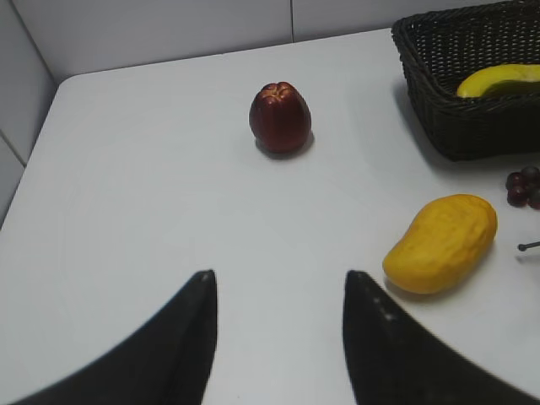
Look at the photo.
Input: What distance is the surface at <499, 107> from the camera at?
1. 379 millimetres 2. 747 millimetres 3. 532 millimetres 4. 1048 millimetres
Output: 1.
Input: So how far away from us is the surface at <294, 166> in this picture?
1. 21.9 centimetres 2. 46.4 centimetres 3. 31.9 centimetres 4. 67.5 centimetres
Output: 2.
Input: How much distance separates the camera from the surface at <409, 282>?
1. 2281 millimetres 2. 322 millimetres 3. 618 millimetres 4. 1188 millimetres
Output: 2.
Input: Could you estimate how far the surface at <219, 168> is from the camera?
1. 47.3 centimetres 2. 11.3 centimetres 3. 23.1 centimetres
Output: 1.
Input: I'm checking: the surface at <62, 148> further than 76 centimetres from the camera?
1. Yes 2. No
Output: 2.
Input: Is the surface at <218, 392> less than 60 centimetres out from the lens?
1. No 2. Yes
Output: 2.
